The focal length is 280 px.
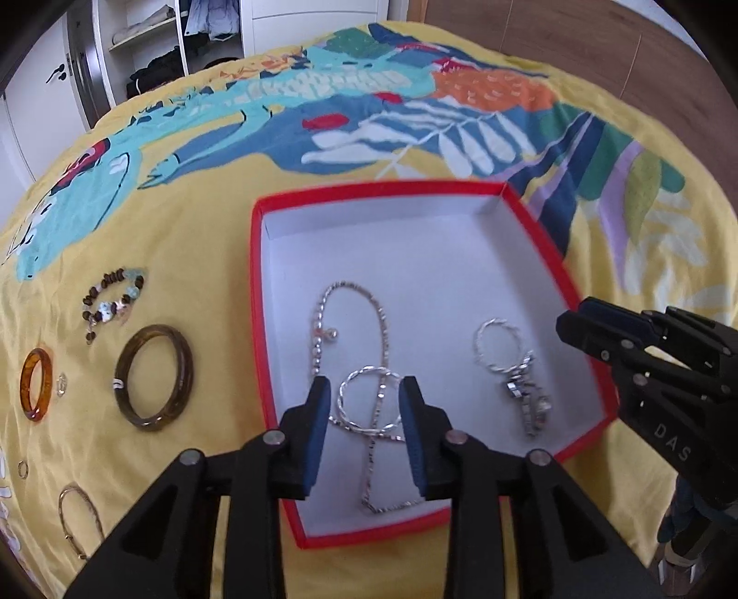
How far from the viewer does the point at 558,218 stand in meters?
0.22

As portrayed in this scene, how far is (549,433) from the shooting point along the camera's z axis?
146mm

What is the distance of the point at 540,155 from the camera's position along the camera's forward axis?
0.977 feet

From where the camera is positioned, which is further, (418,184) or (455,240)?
(455,240)

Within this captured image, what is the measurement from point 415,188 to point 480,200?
65mm

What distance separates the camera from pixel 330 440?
5.61 inches

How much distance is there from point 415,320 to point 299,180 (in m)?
0.17

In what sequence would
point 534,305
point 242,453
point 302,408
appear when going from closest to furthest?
point 242,453 → point 302,408 → point 534,305

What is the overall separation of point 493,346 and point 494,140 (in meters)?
0.30

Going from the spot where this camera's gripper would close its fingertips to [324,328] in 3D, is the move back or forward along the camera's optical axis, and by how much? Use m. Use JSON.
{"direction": "forward", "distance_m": 0.044}

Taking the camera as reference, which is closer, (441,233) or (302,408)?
(302,408)

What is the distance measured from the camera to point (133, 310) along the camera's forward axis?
6.82 inches

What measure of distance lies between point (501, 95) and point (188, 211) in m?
0.51

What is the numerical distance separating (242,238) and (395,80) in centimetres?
50.2

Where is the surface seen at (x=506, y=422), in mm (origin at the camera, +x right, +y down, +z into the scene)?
(88, 70, 151)

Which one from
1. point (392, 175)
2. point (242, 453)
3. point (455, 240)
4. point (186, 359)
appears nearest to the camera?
point (242, 453)

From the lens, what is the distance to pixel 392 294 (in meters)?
0.19

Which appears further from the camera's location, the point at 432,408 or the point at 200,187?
the point at 200,187

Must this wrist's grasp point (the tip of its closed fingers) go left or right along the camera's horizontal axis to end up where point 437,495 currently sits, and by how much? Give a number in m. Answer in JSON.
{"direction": "right", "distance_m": 0.020}

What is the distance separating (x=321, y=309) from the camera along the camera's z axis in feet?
0.58

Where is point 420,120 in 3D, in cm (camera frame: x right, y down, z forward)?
(7.7, -26.3, 32.3)

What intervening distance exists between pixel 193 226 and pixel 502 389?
0.28 meters

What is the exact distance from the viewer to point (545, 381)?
162 mm

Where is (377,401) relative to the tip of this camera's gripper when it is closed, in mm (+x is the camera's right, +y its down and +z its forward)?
(7, 17, 25)

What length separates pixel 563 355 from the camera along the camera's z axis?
0.17 meters

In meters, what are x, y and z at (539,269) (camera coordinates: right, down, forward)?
(0.135, -0.032, 0.188)

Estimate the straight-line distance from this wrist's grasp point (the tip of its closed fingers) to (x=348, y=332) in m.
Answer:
0.05
